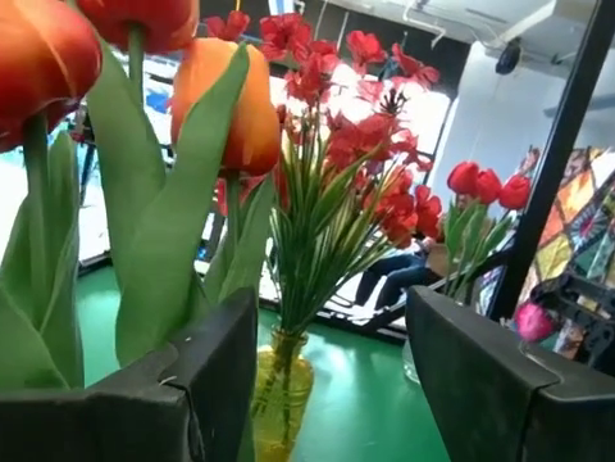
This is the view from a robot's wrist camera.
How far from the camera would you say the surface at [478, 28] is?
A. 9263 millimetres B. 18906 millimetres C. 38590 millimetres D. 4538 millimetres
D. 4538 millimetres
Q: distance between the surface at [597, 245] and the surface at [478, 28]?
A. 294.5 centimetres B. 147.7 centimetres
A. 294.5 centimetres
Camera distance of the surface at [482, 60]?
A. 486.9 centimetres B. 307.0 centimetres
A. 486.9 centimetres
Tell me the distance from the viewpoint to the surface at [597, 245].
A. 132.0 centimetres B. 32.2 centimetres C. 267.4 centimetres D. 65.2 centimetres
C. 267.4 centimetres
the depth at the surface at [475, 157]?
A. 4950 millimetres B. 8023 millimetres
A. 4950 millimetres
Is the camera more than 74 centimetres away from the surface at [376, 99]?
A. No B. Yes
A. No
